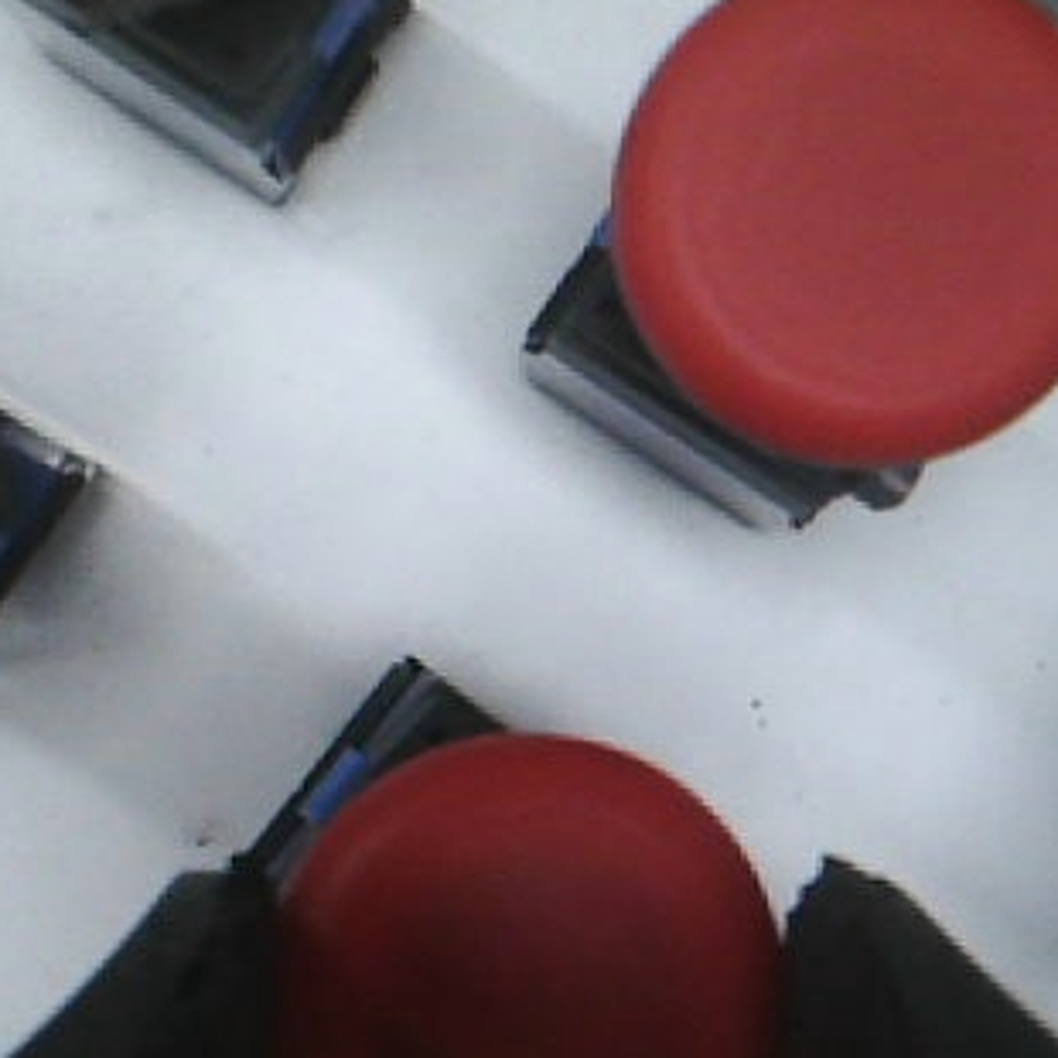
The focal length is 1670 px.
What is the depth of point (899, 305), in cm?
12.2
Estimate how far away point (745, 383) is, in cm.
12.3
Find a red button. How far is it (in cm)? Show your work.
Position in the image: (875, 179)
Edge pixels: (687, 390), (1054, 23)
Span in the image = √((1054 − 687)² + (390 − 23)²) = 519 px
Actual span ≈ 3.8 cm
Depth = focal length × actual span ÷ span in the image = 1670 × 3.8 ÷ 519 = 12.2 cm
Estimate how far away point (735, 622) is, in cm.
19.7
